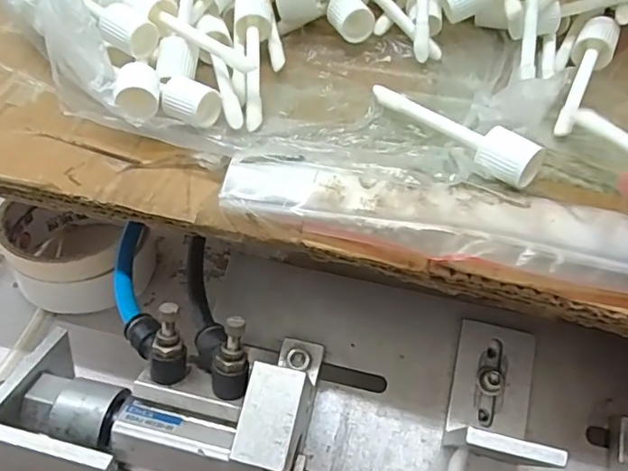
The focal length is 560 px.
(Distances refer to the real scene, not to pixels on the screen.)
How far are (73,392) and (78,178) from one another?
0.091 m

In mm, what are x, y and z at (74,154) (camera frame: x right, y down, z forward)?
(-106, -36, 247)

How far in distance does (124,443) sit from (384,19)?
23.2cm

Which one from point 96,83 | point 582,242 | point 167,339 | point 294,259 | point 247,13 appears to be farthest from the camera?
point 294,259

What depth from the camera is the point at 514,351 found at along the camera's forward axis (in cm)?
26.7

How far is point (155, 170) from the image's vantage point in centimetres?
24.1

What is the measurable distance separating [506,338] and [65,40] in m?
0.242

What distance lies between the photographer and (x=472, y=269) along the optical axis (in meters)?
0.199

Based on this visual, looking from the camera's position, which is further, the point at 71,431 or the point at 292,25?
the point at 292,25

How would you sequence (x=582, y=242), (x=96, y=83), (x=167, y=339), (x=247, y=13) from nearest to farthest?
(x=582, y=242) < (x=167, y=339) < (x=96, y=83) < (x=247, y=13)

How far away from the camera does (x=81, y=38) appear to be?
0.237m

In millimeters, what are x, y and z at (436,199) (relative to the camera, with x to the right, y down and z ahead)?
(45, -13, 205)

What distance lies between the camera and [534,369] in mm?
266

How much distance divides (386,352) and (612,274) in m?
0.119

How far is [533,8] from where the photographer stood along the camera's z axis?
261 mm

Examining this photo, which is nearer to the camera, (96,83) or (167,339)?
(167,339)

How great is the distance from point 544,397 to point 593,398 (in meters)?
0.023

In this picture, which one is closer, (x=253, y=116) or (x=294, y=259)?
(x=253, y=116)

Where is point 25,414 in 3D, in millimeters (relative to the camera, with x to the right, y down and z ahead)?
(-122, 76, 237)

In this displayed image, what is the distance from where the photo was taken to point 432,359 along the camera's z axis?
0.273m

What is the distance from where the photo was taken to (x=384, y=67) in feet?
0.919

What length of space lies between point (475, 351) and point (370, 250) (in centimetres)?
9.7

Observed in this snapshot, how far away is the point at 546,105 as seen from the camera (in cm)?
25.3
